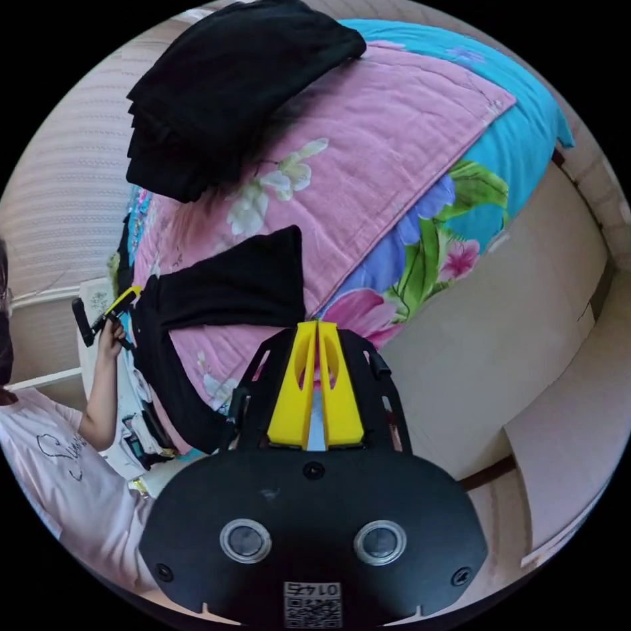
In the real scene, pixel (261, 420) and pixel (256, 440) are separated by 8 mm, point to point.
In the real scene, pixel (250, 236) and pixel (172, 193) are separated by 146 mm, point to point.
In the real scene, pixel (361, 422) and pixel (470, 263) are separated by 237 mm, point to point.
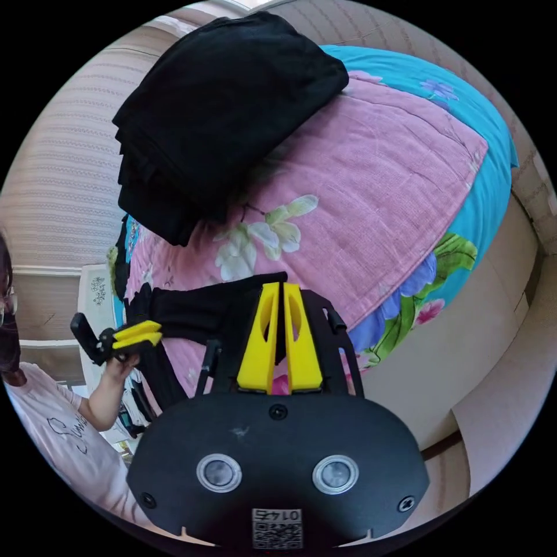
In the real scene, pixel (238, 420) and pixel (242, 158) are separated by 235 mm, point to point.
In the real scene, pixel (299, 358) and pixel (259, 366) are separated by 18 mm, point to point.
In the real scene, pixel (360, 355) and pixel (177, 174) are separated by 319 mm, point to point.
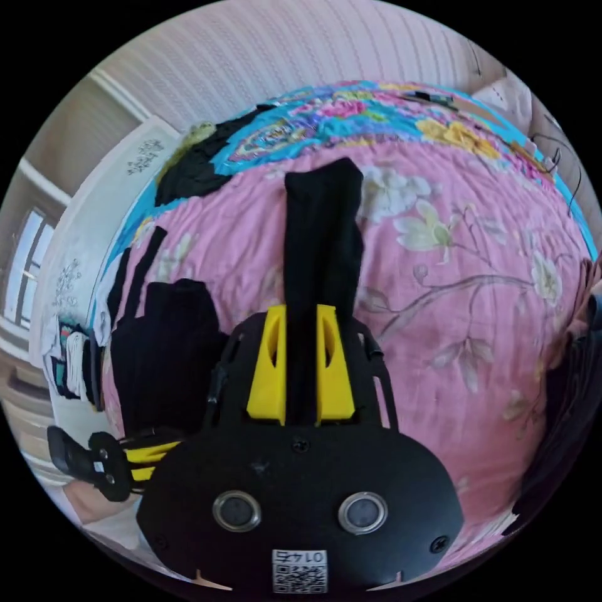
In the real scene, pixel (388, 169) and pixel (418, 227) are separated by 133 mm, point to point.
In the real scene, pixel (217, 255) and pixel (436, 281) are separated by 325 mm, point to point.
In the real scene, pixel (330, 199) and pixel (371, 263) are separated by 111 mm, point to point.
